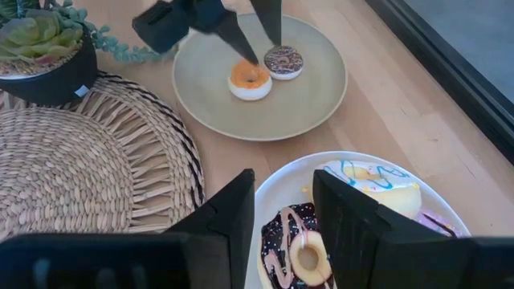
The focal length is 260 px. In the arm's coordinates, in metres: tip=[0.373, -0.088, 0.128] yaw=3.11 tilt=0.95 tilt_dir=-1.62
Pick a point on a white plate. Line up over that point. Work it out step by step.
White plate: pixel (279, 193)
Where the gripper would land: (266, 245)
Offset right in the picture: about 0.013 m
Offset up in the picture: about 0.046 m
Picture right, in the arm's axes = (cos(yaw), sin(yaw)) = (cos(3.11), sin(3.11)) = (-1.000, 0.032)
Picture up, in the arm's axes = (-sin(yaw), cos(yaw)) = (-0.032, -1.000)
Move = offset right * picture right + offset up * picture up = 0.013 * (-1.000, 0.032) + 0.046 * (-0.032, -1.000) = (-0.014, -0.046) m
New position = tip + move = (0.373, -0.088) + (-0.014, -0.046) = (0.359, -0.134) m
Length of the move = sqrt((-0.014)^2 + (-0.046)^2) = 0.048 m
Lined up before moving (within 0.02 m)? 0.048 >= 0.02, so no
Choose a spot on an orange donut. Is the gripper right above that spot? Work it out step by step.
Orange donut: pixel (250, 75)
Where the gripper would land: (266, 245)
Offset right in the picture: about -0.015 m
Offset up in the picture: about 0.179 m
Picture right, in the arm's axes = (cos(yaw), sin(yaw)) = (cos(3.11), sin(3.11)) = (-1.000, 0.032)
Picture up, in the arm's axes = (-sin(yaw), cos(yaw)) = (-0.032, -1.000)
Move = offset right * picture right + offset up * picture up = -0.015 * (-1.000, 0.032) + 0.179 * (-0.032, -1.000) = (0.009, -0.179) m
New position = tip + move = (0.373, -0.088) + (0.009, -0.179) = (0.382, -0.267) m
Length of the move = sqrt(0.009^2 + (-0.179)^2) = 0.179 m
Lined up (within 0.02 m)? 0.179 >= 0.02, so no
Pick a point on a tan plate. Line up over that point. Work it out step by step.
Tan plate: pixel (302, 100)
Where the gripper would land: (266, 245)
Offset right in the picture: about 0.045 m
Offset up in the picture: about 0.161 m
Picture right, in the arm's axes = (cos(yaw), sin(yaw)) = (cos(3.11), sin(3.11)) = (-1.000, 0.032)
Picture up, in the arm's axes = (-sin(yaw), cos(yaw)) = (-0.032, -1.000)
Move = offset right * picture right + offset up * picture up = 0.045 * (-1.000, 0.032) + 0.161 * (-0.032, -1.000) = (-0.050, -0.160) m
New position = tip + move = (0.373, -0.088) + (-0.050, -0.160) = (0.323, -0.248) m
Length of the move = sqrt((-0.050)^2 + (-0.160)^2) = 0.168 m
Lined up before moving (within 0.02 m)? 0.168 >= 0.02, so no
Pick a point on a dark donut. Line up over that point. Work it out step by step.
Dark donut: pixel (283, 57)
Where the gripper would land: (266, 245)
Offset right in the picture: about 0.024 m
Offset up in the picture: about 0.215 m
Picture right, in the arm's axes = (cos(yaw), sin(yaw)) = (cos(3.11), sin(3.11)) = (-1.000, 0.032)
Picture up, in the arm's axes = (-sin(yaw), cos(yaw)) = (-0.032, -1.000)
Move = offset right * picture right + offset up * picture up = 0.024 * (-1.000, 0.032) + 0.215 * (-0.032, -1.000) = (-0.031, -0.214) m
New position = tip + move = (0.373, -0.088) + (-0.031, -0.214) = (0.342, -0.302) m
Length of the move = sqrt((-0.031)^2 + (-0.214)^2) = 0.216 m
Lined up before moving (within 0.02 m)? 0.216 >= 0.02, so no
